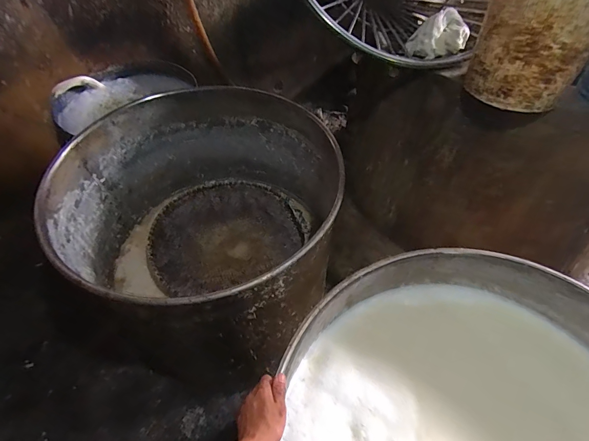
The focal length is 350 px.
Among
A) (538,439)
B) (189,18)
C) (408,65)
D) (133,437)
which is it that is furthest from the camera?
(189,18)

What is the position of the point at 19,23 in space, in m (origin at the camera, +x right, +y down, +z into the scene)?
(-1.282, -0.917, 1.635)

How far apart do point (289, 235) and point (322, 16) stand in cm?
72.9

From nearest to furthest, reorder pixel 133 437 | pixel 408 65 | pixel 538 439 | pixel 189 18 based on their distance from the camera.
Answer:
1. pixel 538 439
2. pixel 408 65
3. pixel 133 437
4. pixel 189 18

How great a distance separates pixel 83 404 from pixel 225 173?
3.342 feet

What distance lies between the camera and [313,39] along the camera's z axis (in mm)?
2335

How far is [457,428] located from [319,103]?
7.475ft

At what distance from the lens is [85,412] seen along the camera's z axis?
1.27m

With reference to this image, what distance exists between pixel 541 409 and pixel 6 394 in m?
1.67

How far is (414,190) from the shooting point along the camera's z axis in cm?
136.0

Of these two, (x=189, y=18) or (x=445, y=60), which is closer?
(x=445, y=60)

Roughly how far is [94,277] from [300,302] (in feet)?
2.02

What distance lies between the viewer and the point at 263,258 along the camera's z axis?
4.032 feet

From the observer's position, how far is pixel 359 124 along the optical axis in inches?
59.93

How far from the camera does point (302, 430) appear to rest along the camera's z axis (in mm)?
650

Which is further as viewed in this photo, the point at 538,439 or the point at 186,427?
the point at 186,427

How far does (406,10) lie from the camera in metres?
1.44

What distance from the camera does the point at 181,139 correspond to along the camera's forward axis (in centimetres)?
132.0

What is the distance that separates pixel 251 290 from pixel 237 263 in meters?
0.49

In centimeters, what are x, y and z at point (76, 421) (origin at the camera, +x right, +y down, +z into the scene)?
(-77.6, 71.4, 124.7)

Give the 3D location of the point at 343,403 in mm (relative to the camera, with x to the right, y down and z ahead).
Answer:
(98, 366, 701)

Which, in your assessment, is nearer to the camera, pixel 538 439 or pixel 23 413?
pixel 538 439

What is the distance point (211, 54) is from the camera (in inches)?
81.70
